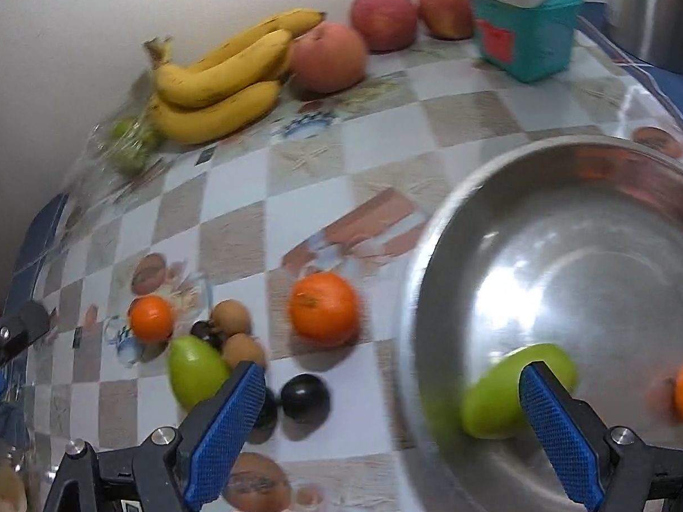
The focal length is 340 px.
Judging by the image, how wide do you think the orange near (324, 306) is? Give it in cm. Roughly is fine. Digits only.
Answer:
4
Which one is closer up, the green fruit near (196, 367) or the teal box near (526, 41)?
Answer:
green fruit
